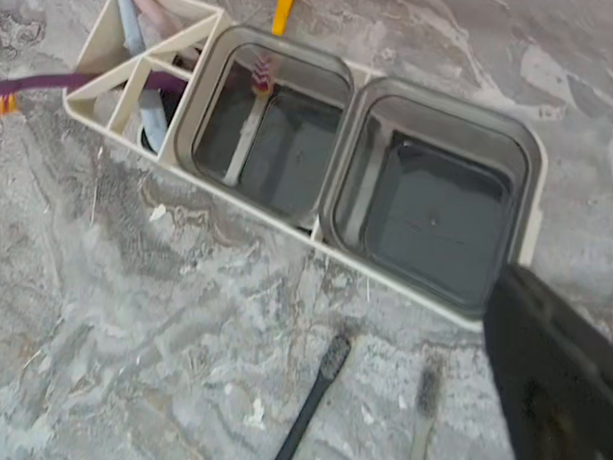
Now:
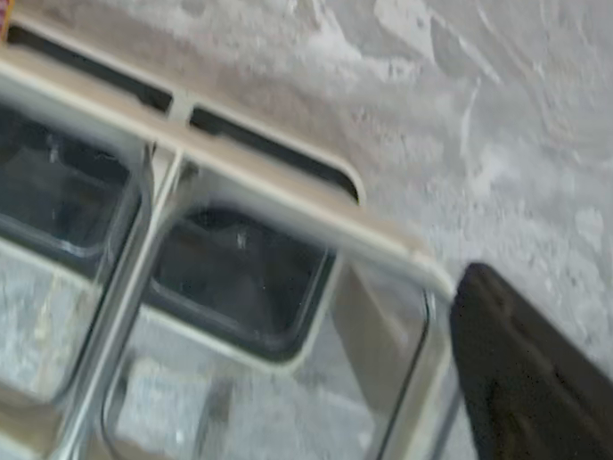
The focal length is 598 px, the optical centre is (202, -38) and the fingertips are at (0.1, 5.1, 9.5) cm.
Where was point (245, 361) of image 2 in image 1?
[449, 330]
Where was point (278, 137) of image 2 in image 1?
[453, 142]
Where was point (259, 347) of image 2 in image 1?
[456, 304]
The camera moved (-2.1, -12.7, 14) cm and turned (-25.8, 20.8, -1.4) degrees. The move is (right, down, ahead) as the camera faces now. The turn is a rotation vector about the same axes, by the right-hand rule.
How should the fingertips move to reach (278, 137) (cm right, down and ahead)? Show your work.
In image 1: (453, 142)
Lens distortion: small
With the camera's turn undone = (453, 142) rotated by (25.8, -20.8, 1.4) degrees = (215, -136)
Disparity in y = -136 - 137 = -273 px
Pixels from centre = -136 - (-38) = -98 px
Depth = (focal length × move down - pixels from centre × move ahead) / disparity = (598 × (-12.7) - (-98) × 14) / (-273) = (-7594.6 - (-1372)) / (-273) = -6222.6 / (-273) = 22.8 cm
Right of the camera ≈ 2.9 cm
Down from the camera ≈ 6.2 cm
Offset = (right, down, depth) - fingertips = (2.9, 6.2, 22.8) - (0.1, 5.1, 9.5) = (2.8, 1.1, 13.3) cm
Between the fingers? no
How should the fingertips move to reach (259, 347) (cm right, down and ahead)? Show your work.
In image 1: (456, 304)
Lens distortion: small
With the camera's turn undone = (456, 304) rotated by (25.8, -20.8, 1.4) degrees = (202, -8)
Disparity in y = -8 - 347 = -355 px
Pixels from centre = -8 - (-38) = 30 px
Depth = (focal length × move down - pixels from centre × move ahead) / disparity = (598 × (-12.7) - 30 × 14) / (-355) = (-7594.6 - 420) / (-355) = -8014.6 / (-355) = 22.6 cm
Right of the camera ≈ 2.2 cm
Down from the camera ≈ 13.6 cm
Offset = (right, down, depth) - fingertips = (2.2, 13.6, 22.6) - (0.1, 5.1, 9.5) = (2.1, 8.5, 13.1) cm
Between the fingers? no
